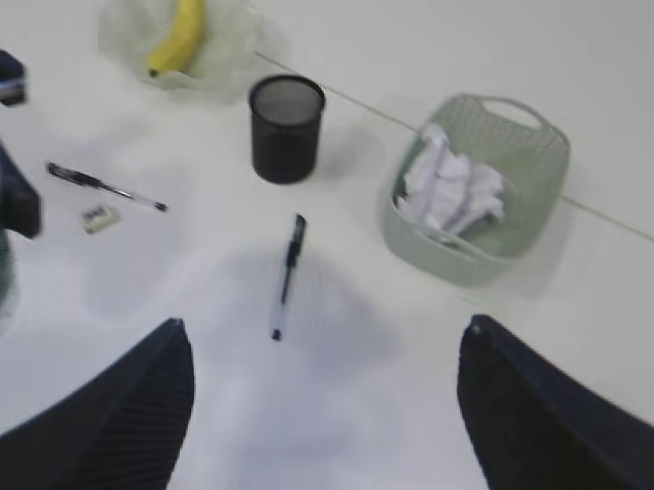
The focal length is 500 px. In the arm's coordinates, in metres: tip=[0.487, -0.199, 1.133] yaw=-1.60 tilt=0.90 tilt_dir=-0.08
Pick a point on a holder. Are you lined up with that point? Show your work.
Holder: pixel (286, 128)
Where the gripper would land if lowered straight down: (293, 440)
Gap right in the image ~ -0.011 m
Gap up in the image ~ 0.290 m
Image right, in the arm's axes = (cos(yaw), sin(yaw)) = (cos(-1.60), sin(-1.60)) = (-0.029, -1.000)
Image up, in the arm's axes = (-sin(yaw), cos(yaw)) = (1.000, -0.029)
Move = gap right * image right + gap up * image up = -0.011 * (-0.029, -1.000) + 0.290 * (1.000, -0.029) = (0.290, 0.003) m
New position = tip + move = (0.487, -0.199) + (0.290, 0.003) = (0.777, -0.196) m
Distance to move = sqrt(0.290**2 + 0.003**2) = 0.290 m
Lined up (within 0.02 m)? 0.290 >= 0.02, so no
